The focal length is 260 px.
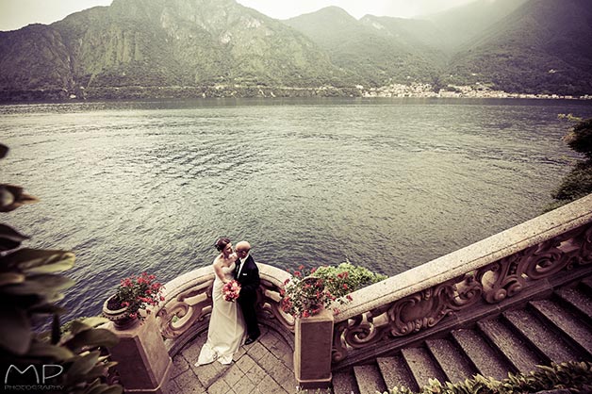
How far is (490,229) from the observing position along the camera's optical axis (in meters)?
19.4

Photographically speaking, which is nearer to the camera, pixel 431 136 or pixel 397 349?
pixel 397 349

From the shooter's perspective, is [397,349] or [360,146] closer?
[397,349]

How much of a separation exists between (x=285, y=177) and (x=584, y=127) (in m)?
25.8

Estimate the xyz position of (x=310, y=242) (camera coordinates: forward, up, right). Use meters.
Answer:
(18.70, -3.26, 1.04)

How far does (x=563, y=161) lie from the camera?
34.2 metres

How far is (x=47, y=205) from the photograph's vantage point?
971 inches

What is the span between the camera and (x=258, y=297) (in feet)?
19.0

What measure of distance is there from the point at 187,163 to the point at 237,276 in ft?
118

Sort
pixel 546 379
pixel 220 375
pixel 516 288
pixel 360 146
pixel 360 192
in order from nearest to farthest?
pixel 546 379 → pixel 516 288 → pixel 220 375 → pixel 360 192 → pixel 360 146

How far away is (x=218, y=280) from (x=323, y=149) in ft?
134

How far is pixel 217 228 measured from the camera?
2067 cm

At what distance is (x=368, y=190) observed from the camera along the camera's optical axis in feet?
89.6

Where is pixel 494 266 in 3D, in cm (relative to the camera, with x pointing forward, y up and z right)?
(402, -106, 304)

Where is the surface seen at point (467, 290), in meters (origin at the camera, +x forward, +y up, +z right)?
(4.16, -1.48, 2.71)

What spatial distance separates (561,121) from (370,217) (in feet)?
252

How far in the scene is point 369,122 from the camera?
235 ft

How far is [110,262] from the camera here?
671 inches

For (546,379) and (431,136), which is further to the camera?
(431,136)

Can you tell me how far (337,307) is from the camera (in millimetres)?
4238

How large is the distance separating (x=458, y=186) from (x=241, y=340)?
94.0 feet

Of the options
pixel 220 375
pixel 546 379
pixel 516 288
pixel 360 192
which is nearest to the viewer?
pixel 546 379

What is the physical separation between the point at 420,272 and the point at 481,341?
147 cm
